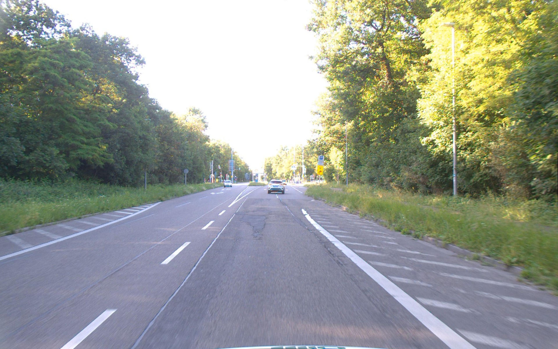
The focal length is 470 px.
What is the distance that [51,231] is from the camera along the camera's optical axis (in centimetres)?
1634

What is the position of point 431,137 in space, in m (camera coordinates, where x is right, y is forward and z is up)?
(8.13, 25.75, 1.79)

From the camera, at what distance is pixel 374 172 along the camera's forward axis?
42.6m

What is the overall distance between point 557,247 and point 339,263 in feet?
12.4

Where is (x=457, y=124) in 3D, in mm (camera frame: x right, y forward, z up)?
(8734, 23508, 2253)

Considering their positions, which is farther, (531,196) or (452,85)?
(452,85)

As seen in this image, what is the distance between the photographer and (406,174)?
3170 cm

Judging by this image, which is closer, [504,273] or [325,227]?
[504,273]

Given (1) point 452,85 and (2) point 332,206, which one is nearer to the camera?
(1) point 452,85

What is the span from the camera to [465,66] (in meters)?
23.0

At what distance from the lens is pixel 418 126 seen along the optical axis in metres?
26.9

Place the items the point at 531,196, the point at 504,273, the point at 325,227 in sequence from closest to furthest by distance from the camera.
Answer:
1. the point at 504,273
2. the point at 325,227
3. the point at 531,196

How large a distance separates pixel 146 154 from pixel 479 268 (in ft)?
161

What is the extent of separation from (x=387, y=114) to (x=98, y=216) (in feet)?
72.9

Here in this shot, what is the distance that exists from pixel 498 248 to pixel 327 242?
13.5 ft

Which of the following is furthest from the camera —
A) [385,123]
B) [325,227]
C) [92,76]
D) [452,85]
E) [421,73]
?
[92,76]

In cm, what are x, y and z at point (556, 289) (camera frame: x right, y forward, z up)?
(405, 695, -166)

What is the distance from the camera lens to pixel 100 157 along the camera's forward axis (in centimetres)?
3805

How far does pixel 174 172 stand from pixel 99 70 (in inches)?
1337

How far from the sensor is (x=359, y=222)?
18.4m

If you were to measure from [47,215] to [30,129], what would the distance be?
58.7 feet

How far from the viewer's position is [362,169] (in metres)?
49.1

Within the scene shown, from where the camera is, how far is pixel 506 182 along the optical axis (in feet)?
69.3
